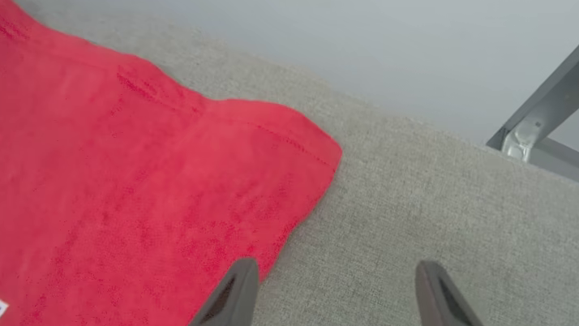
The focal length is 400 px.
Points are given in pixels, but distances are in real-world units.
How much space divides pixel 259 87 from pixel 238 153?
5.2 centimetres

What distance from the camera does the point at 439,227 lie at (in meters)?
0.22

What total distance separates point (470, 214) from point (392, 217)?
0.157 ft

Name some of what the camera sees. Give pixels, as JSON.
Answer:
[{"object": "metal bracket", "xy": [558, 99]}]

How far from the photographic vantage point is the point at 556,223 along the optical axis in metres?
0.23

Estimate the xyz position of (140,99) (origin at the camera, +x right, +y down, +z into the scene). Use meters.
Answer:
(-0.087, -0.037, 0.248)

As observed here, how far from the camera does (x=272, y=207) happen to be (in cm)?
21.7

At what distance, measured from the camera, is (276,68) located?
0.866 ft

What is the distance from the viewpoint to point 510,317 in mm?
202

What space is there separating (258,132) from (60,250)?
118 millimetres

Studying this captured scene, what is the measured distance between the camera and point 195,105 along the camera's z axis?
24.7 cm

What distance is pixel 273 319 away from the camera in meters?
0.20

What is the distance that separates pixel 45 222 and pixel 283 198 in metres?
0.12

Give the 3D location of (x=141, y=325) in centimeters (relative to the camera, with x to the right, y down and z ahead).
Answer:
(-7.1, 7.9, 19.3)

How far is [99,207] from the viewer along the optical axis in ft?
0.72
